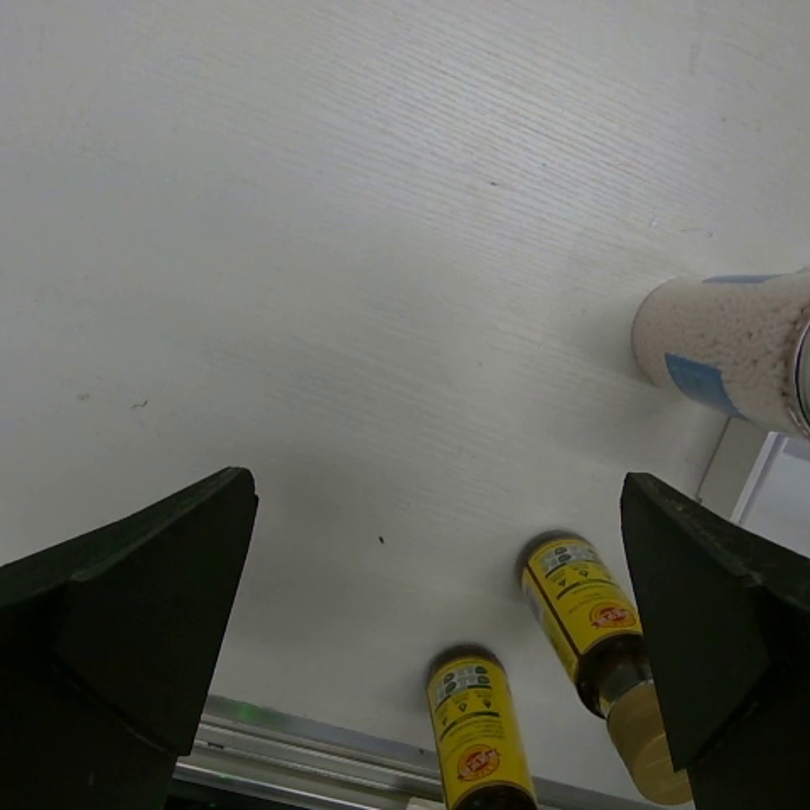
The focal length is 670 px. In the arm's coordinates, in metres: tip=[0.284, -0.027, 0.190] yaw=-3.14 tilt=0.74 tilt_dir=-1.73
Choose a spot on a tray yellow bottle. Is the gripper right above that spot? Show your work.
Tray yellow bottle: at (476, 733)
Where the gripper would land: (397, 390)
Error right in the image ≈ 0.029 m
Error up in the image ≈ -0.143 m
Image right, in the arm's axes = (cos(yaw), sin(yaw)) = (cos(-3.14), sin(-3.14)) = (-1.000, -0.002)
Image up, in the arm's axes = (-sin(yaw), cos(yaw)) = (0.002, -1.000)
Move = error right × image right + error up × image up = 0.029 × (-1.000, -0.002) + (-0.143) × (0.002, -1.000) = (-0.029, 0.143) m
New position = tip + move = (0.284, -0.027) + (-0.029, 0.143) = (0.255, 0.116) m
Length of the move = √((-0.029)² + 0.143²) = 0.146 m
Lined up (within 0.02 m)? 0.146 ≥ 0.02, so no
